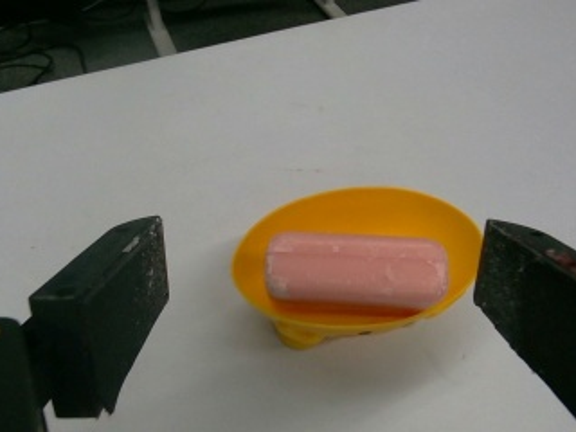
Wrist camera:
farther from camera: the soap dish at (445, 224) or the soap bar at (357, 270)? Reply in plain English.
For the soap dish at (445, 224) versus the soap bar at (357, 270), the deeper object is the soap dish.

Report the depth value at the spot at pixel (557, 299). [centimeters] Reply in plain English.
From the viewpoint of this photo, the spot at pixel (557, 299) is 7.3 centimetres away.

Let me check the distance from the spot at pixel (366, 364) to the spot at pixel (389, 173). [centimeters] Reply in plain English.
The actual distance between the spot at pixel (366, 364) and the spot at pixel (389, 173) is close to 14.4 centimetres.

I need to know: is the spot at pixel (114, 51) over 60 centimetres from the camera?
yep

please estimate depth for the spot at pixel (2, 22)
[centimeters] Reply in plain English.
The range from the camera to the spot at pixel (2, 22) is 144.4 centimetres.

